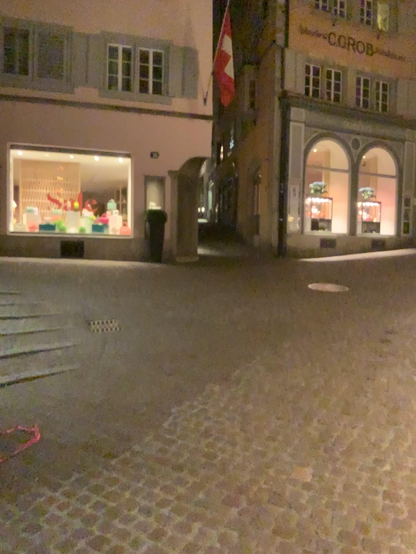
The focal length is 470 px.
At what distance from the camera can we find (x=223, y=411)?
3568 millimetres

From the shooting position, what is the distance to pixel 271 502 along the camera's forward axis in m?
2.47

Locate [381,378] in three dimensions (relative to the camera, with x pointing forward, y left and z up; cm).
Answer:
(414, -155, -96)

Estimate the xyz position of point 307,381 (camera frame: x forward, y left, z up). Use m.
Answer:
(4.14, -0.89, -0.98)

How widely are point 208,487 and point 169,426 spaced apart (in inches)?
30.1

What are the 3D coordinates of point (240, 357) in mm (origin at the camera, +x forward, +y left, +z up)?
(4754, -341, -881)

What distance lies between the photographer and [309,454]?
9.61 ft

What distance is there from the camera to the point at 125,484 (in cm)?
263

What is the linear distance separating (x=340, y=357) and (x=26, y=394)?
2961mm

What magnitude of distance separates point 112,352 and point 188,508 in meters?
2.53

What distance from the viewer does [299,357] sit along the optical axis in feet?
15.5

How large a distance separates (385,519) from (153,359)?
9.02 ft

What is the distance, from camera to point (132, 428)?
3281 millimetres

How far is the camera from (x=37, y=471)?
2.76 meters

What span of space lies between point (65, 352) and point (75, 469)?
2096mm

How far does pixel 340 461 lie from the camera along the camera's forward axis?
2.85 metres

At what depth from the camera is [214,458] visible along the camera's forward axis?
2.90 m
